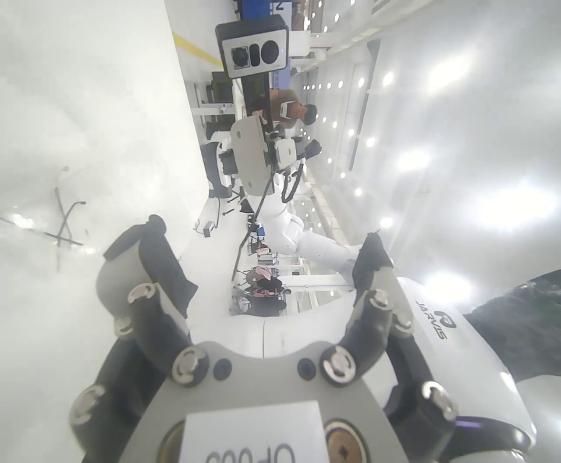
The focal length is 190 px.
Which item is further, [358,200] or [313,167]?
[313,167]

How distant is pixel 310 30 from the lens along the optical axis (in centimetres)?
506.5

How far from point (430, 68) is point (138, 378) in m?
5.646

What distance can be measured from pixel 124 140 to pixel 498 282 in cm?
486.8

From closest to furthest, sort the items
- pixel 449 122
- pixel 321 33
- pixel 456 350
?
pixel 456 350 → pixel 449 122 → pixel 321 33

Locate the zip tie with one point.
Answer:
[252, 228]

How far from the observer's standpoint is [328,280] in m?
5.469

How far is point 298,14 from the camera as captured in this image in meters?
4.528

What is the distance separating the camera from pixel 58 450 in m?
0.213

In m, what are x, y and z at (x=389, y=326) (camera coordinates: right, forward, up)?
(0.044, 0.072, -0.036)

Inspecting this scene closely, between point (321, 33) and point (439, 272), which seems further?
point (321, 33)

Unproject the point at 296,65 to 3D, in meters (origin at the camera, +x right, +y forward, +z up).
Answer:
(0.783, 5.633, 4.747)

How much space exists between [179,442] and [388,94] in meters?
6.033

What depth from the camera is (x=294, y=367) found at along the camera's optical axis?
60mm

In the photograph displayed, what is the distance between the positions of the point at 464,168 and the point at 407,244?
171.2 cm

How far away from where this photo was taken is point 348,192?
573.4 cm

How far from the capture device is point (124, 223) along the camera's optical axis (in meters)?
0.326

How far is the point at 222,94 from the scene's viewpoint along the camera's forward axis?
2578 millimetres
